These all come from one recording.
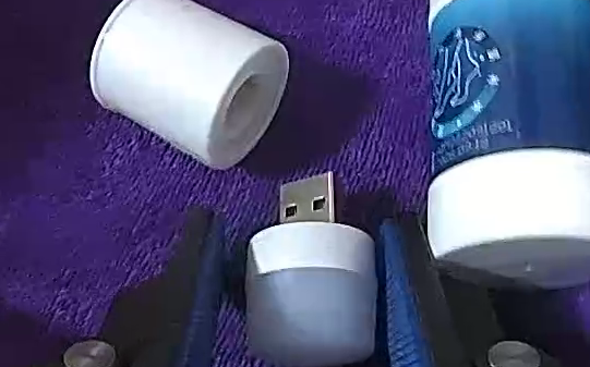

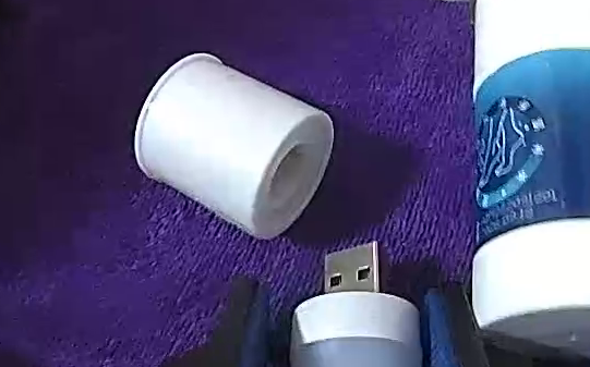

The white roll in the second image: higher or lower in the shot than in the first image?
lower
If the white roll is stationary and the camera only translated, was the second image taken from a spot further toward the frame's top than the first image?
yes
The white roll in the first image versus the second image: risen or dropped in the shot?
risen
